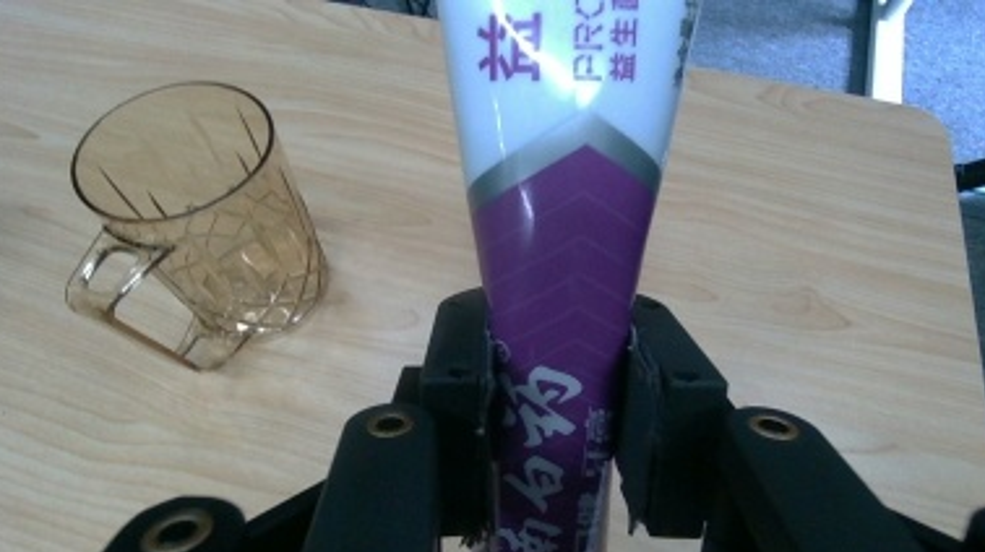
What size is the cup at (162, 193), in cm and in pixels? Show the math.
Real size ≈ 12.0 cm
Opposite edges: (127, 102), (226, 357)
Size in pixels = √((226 - 127)² + (357 - 102)²) = 274 px
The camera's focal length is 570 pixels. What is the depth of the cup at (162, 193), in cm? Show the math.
Distance from the camera = focal length × real size / size in pixels = 570 × 12.0 / 274 = 25.0 cm
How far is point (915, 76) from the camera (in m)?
1.276
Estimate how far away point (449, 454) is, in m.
0.077
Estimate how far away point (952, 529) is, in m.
0.238
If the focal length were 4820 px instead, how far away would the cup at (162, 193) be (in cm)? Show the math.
Distance from the camera = focal length × real size / size in pixels = 4820 × 12.0 / 274 = 211.1 cm
